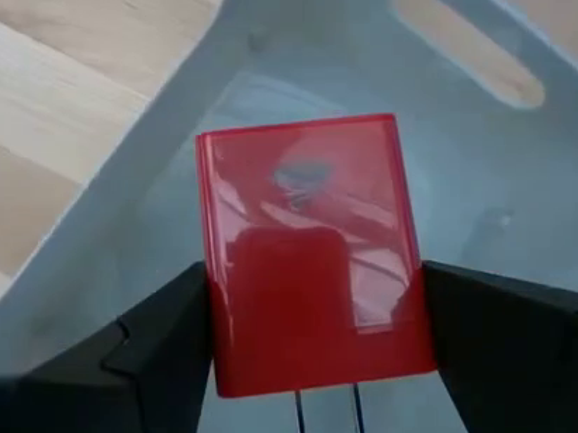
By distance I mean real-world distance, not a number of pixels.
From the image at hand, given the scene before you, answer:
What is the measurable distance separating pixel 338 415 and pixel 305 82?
0.142m

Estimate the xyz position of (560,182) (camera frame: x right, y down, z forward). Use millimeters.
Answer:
(89, -11, 151)

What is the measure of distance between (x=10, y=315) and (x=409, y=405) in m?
0.167

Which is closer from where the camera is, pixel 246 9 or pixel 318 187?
pixel 318 187

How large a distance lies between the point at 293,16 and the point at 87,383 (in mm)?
180

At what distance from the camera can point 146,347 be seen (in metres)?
0.064

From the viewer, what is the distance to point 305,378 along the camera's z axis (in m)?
0.092

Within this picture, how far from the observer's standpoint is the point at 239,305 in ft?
0.304

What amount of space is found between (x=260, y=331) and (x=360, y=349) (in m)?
0.021

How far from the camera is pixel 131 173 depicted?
18.1 cm

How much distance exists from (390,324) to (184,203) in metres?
0.119

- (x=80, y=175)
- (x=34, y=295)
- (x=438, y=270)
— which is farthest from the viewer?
(x=80, y=175)

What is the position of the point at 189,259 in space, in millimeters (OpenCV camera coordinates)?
(-42, 18, 192)

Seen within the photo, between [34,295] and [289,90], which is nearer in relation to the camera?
[34,295]

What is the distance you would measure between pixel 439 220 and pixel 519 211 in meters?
0.034

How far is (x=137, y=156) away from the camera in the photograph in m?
0.178

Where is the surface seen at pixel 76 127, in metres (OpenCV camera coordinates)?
(-0.089, -0.038, 0.188)

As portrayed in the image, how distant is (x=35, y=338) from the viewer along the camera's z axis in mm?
187

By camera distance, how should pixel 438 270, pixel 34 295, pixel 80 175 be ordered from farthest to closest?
pixel 80 175, pixel 34 295, pixel 438 270

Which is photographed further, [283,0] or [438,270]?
[283,0]

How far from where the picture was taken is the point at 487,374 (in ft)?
0.252

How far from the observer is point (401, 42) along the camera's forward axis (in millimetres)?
200

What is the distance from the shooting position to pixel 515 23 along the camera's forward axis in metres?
0.205
